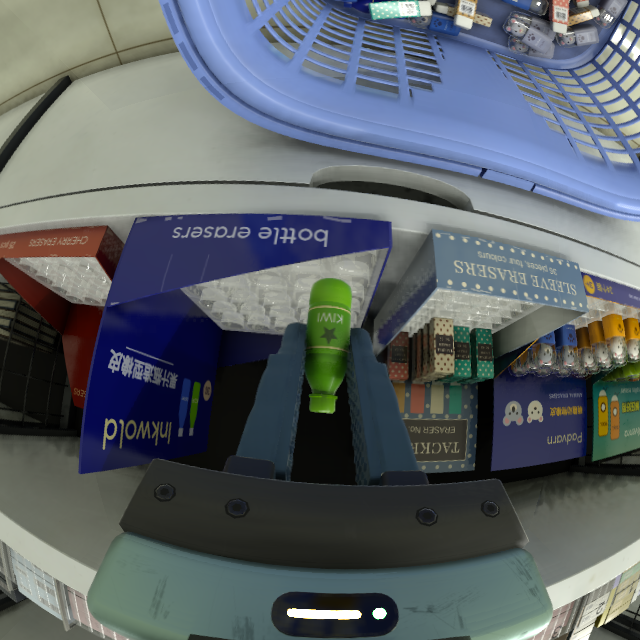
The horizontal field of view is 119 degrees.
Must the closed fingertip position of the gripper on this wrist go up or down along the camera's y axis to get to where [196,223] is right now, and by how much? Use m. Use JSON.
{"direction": "up", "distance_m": 0.069}

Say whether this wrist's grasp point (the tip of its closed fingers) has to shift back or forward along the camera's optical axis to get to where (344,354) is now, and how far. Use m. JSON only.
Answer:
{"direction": "back", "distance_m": 0.023}

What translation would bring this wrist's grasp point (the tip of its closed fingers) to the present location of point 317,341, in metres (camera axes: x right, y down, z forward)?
(-0.005, -0.001, -0.024)

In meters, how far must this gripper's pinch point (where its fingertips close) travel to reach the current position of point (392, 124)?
0.14

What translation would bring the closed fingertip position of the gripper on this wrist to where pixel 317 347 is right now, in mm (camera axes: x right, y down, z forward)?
(-5, 2, -25)

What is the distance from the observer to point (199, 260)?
0.530 ft

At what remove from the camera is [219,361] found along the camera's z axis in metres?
0.35

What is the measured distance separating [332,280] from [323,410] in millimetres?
63

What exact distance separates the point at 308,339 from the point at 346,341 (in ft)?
0.06

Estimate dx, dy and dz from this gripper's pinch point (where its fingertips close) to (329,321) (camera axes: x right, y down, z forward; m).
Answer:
(0.001, -0.010, -0.022)

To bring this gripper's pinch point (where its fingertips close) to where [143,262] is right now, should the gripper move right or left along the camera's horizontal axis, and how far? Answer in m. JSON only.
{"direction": "left", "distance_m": 0.109}

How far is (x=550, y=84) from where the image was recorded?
0.782ft

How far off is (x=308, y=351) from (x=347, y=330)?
0.071 ft

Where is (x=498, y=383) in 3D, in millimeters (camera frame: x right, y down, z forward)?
(190, 67, 287)

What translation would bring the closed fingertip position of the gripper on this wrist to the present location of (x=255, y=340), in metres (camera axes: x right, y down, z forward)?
(-0.080, 0.014, 0.195)

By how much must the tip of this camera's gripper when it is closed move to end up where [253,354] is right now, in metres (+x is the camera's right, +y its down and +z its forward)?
(-0.082, 0.030, 0.189)

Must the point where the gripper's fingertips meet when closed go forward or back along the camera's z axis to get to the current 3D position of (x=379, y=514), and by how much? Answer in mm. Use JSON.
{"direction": "back", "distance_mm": 117}

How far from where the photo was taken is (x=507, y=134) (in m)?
0.17

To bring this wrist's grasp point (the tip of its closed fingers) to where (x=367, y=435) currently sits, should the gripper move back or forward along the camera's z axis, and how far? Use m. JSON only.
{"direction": "back", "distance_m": 0.080}

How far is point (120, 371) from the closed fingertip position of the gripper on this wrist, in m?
0.14
